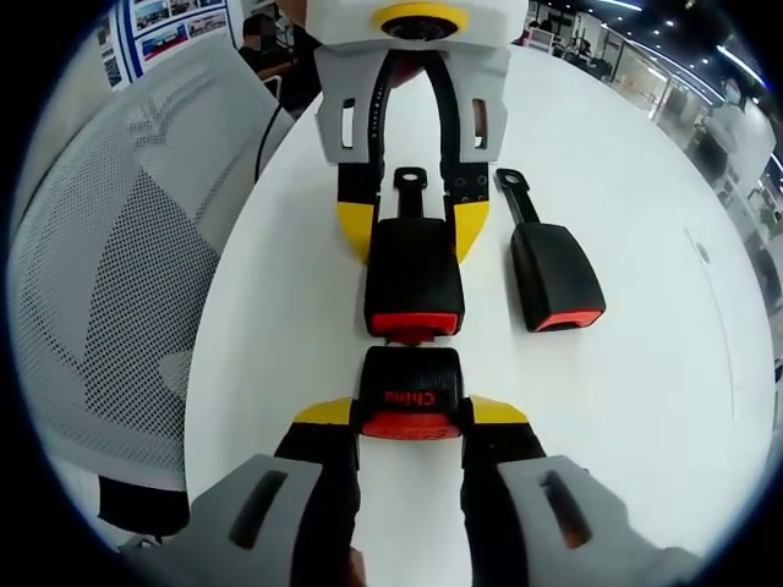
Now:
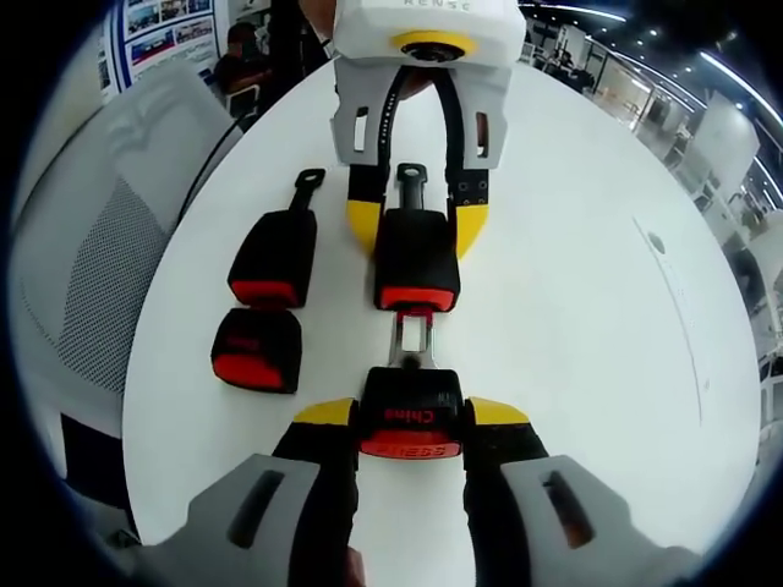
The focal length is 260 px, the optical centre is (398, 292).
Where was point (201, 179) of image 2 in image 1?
[253, 168]
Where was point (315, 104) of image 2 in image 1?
hidden
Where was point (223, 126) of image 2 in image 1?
[272, 109]
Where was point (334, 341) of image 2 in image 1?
[487, 370]
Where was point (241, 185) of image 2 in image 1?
[314, 177]
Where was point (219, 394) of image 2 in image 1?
hidden
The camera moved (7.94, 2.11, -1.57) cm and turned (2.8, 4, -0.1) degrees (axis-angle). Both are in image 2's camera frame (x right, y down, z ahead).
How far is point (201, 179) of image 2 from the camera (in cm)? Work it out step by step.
Match in image 1: (253, 168)
Lens distortion: too large to triangulate
Estimated depth ≈ 23.7 cm
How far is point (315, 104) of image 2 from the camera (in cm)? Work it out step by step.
Match in image 1: hidden, so can't triangulate
Estimated depth ≈ 35.4 cm
